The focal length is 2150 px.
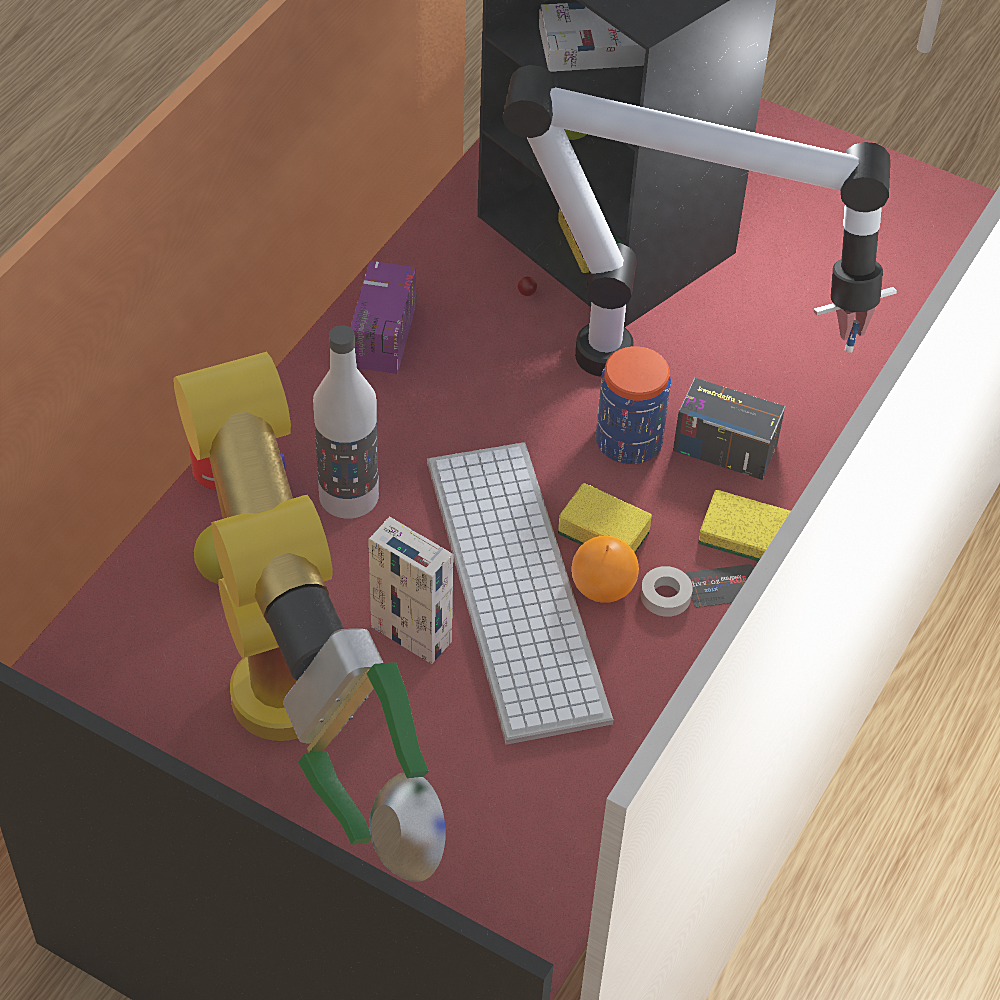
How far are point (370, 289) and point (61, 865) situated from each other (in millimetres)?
848

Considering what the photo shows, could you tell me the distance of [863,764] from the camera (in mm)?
3215

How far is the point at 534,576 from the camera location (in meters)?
2.64

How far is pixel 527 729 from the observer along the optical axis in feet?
8.23

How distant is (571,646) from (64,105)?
6.475ft

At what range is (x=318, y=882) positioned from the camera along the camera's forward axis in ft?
7.64

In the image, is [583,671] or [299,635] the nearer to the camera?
[299,635]

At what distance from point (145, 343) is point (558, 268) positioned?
58.1 cm

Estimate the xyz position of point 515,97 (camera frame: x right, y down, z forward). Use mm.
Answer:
(18, -474, 2528)

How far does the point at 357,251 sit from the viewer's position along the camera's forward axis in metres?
3.47

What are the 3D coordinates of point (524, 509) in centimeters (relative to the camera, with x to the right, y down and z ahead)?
(3.1, 1.2, 271.1)

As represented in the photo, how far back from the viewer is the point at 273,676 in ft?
8.01

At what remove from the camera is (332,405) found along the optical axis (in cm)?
255.7

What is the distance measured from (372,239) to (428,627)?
1.14 meters

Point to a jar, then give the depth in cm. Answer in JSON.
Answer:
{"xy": [633, 405], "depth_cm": 268.2}

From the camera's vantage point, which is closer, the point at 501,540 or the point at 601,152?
the point at 501,540

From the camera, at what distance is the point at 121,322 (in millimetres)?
2879

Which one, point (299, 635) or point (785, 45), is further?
point (785, 45)

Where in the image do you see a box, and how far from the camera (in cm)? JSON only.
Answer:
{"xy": [728, 428], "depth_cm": 272.0}
